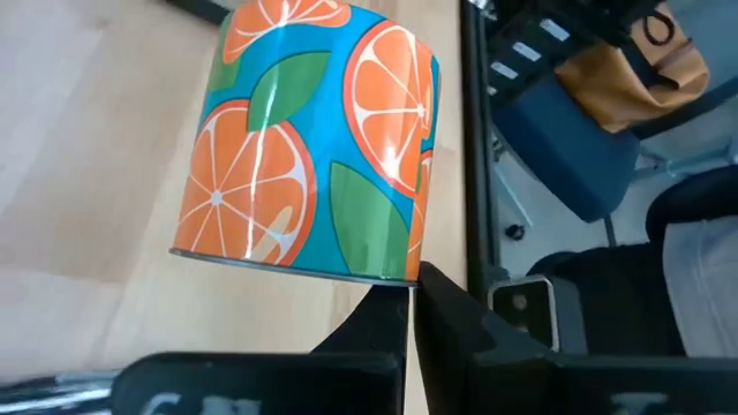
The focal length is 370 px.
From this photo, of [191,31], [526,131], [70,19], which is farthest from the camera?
[526,131]

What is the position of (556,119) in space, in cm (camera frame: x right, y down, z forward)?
(47.0, -23.7, 95.1)

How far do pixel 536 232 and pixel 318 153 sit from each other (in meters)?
1.556

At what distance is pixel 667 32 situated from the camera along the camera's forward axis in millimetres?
915

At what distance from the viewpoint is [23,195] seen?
0.149m

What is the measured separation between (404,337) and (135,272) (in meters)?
0.143

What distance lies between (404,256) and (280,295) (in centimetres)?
11.6

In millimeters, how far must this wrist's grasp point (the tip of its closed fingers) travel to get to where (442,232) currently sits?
149

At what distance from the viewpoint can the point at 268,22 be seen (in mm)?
80

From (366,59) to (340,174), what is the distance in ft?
0.085

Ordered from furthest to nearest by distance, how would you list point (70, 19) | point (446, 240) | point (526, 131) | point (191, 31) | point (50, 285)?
point (526, 131) > point (446, 240) > point (191, 31) > point (70, 19) > point (50, 285)

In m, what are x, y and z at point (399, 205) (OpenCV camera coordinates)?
(0.006, -0.001, 0.085)

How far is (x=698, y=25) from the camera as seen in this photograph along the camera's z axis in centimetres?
94.8

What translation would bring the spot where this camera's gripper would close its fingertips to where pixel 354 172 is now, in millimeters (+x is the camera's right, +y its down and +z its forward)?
(-14, -27, -31)

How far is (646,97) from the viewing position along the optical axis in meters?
0.928

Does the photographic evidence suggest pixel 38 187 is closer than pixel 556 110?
Yes

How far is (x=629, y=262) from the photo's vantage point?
52.6 cm

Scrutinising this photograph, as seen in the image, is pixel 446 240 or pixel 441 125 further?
pixel 441 125

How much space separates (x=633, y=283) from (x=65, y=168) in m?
0.595

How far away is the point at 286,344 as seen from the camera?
179 mm

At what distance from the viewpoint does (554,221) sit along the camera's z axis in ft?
5.129

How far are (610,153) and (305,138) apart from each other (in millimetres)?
1176

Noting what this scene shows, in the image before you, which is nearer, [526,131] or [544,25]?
[544,25]

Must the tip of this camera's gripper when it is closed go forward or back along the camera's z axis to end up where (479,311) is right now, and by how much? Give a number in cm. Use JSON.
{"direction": "back", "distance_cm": 3.6}

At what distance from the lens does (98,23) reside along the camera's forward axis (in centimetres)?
18.8

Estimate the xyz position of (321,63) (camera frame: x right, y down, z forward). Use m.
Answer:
(-0.011, -0.031, 0.077)

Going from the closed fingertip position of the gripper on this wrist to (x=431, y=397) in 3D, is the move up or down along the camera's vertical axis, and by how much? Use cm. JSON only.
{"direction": "down", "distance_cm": 2.2}
